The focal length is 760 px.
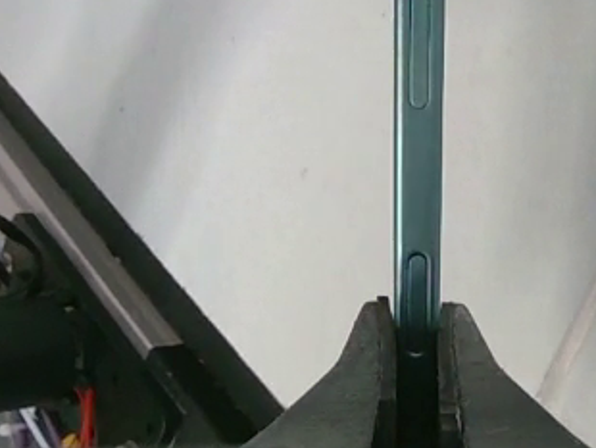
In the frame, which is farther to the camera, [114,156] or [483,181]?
[114,156]

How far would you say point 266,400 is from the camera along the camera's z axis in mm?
366

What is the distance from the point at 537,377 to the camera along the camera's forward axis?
0.844 ft

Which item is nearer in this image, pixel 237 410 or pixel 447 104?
pixel 447 104

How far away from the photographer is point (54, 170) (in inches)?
20.45

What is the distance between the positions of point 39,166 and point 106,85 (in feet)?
0.32

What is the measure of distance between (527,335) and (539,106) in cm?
8.2

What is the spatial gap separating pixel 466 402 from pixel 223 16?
0.33 m

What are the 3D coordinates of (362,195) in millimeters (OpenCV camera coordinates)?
(28, -12, 319)

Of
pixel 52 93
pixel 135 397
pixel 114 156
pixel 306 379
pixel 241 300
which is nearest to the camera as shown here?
pixel 306 379

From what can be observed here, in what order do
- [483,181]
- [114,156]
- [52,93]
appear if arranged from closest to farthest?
[483,181], [114,156], [52,93]

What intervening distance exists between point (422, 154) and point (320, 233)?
22.1 centimetres

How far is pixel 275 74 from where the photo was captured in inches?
14.19

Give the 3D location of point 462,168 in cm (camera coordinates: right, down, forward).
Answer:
(6.3, -2.1, 28.3)

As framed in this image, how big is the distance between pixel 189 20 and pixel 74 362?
0.20 meters

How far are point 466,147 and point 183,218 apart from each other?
17.9cm

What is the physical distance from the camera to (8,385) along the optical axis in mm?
419

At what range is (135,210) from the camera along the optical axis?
44.3cm

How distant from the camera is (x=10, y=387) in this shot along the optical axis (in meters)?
0.42

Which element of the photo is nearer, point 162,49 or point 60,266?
point 162,49

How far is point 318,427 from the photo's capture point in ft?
0.28

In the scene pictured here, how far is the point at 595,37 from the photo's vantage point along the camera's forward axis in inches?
9.64

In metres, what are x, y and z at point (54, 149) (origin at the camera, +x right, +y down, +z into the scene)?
(-0.154, -0.048, 0.518)
